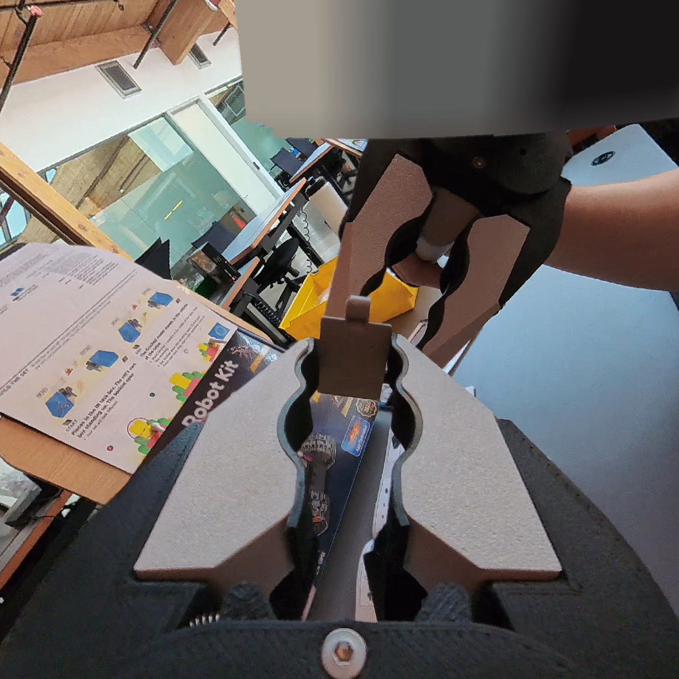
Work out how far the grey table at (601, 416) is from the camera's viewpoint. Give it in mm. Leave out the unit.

355

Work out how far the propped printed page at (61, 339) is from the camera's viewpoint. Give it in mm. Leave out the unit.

524

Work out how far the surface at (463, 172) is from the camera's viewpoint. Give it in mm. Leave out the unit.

187

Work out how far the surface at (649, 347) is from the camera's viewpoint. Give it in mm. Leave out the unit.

376

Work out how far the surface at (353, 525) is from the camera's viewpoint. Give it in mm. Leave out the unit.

455

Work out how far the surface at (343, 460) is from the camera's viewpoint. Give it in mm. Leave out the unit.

482

